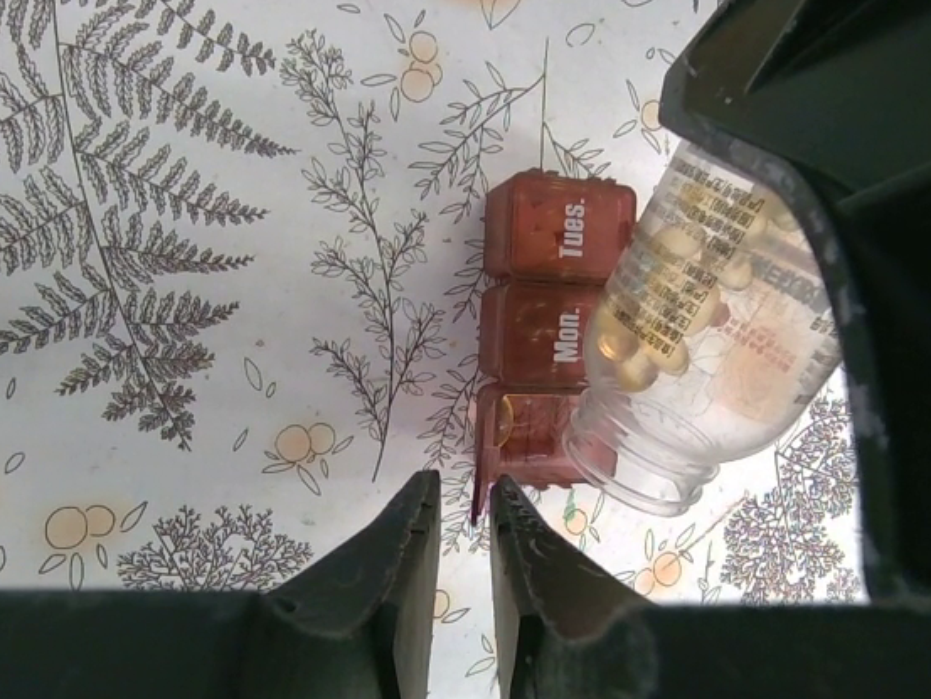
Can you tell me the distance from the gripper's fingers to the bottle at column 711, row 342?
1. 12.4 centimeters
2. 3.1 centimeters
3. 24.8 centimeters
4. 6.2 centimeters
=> 4
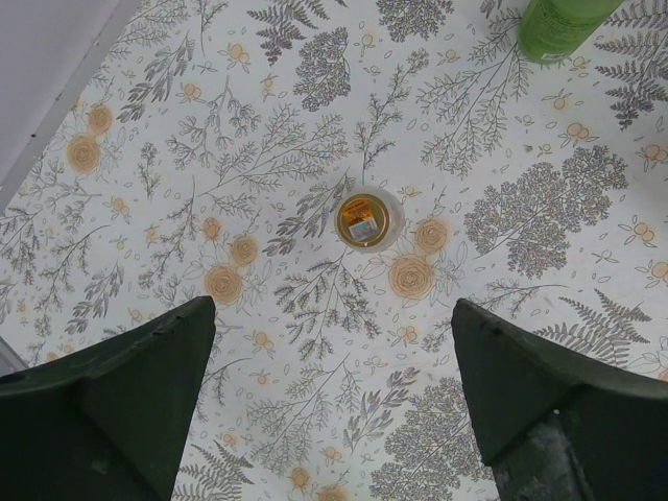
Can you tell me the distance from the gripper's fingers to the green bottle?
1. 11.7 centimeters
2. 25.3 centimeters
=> 2
